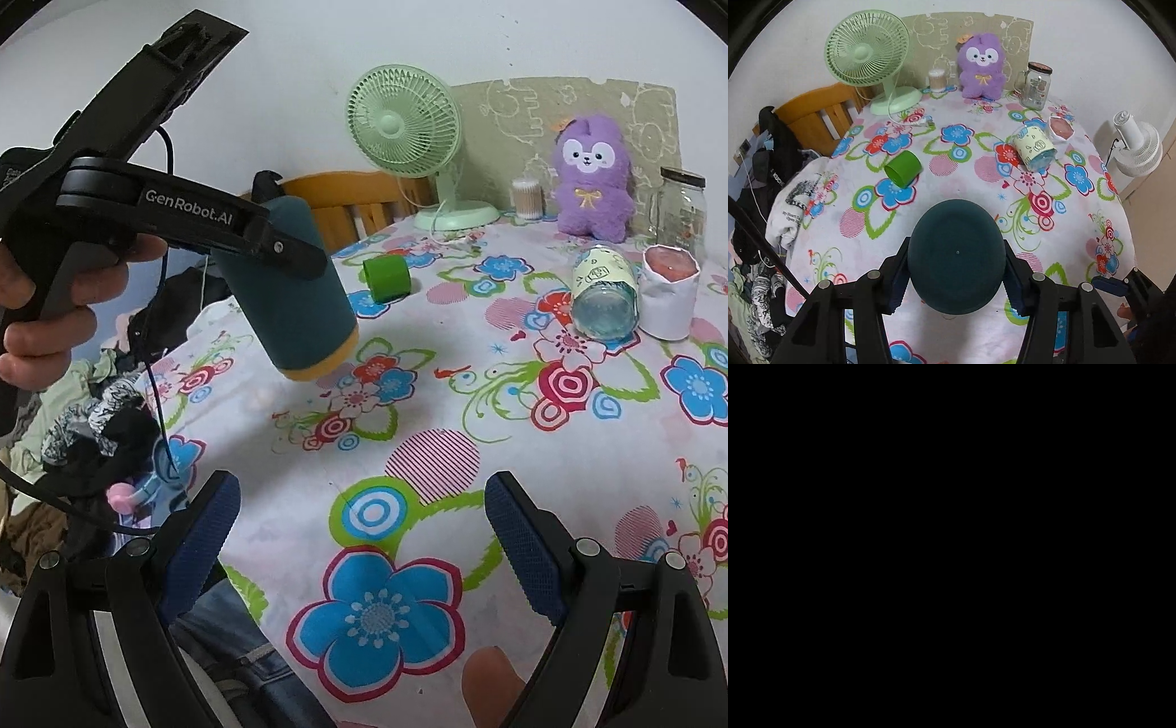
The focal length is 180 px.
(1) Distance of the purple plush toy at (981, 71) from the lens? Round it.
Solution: 0.42 m
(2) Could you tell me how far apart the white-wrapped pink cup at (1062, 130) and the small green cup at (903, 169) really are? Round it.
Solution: 0.31 m
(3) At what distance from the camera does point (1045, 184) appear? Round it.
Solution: 0.30 m
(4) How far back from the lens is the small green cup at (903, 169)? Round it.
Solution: 0.28 m
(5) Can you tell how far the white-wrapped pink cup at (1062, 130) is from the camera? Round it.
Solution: 0.29 m
